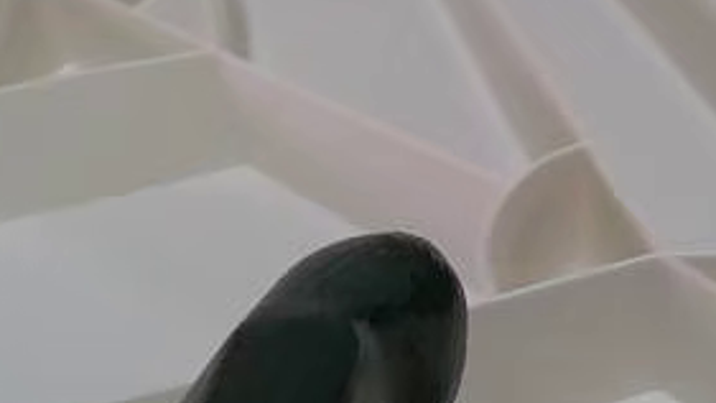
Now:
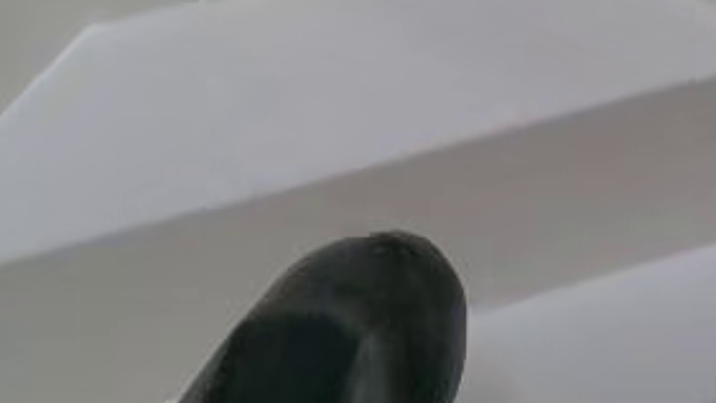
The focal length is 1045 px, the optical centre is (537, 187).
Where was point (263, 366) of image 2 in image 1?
on the gripper
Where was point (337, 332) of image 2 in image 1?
on the gripper
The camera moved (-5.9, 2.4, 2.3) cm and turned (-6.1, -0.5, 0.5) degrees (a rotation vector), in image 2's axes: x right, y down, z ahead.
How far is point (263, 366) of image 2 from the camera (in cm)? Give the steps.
Same point in image 1: it moves with the camera, so can't triangulate
Depth ≈ 7.0 cm
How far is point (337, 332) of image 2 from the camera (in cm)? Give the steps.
Same point in image 1: it moves with the camera, so can't triangulate
Depth ≈ 7.5 cm
